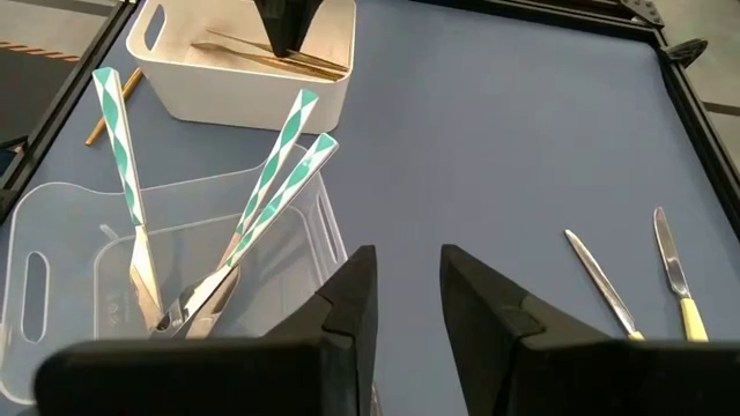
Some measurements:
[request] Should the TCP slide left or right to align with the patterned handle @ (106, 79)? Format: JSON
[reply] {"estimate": "left"}
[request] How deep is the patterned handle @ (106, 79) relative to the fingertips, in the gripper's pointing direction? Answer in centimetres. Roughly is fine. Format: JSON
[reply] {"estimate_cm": 19}
